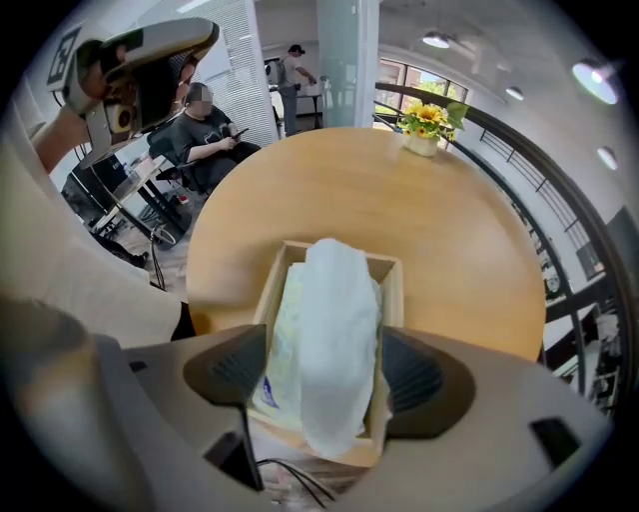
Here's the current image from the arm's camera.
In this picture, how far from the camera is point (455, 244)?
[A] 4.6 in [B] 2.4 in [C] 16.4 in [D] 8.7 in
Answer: [D] 8.7 in
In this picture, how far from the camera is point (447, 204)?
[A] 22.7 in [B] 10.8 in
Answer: [B] 10.8 in
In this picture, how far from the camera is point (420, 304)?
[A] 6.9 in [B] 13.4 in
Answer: [A] 6.9 in
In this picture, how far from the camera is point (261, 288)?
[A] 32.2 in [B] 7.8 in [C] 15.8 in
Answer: [B] 7.8 in
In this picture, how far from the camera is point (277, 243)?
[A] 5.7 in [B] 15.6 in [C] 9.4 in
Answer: [C] 9.4 in
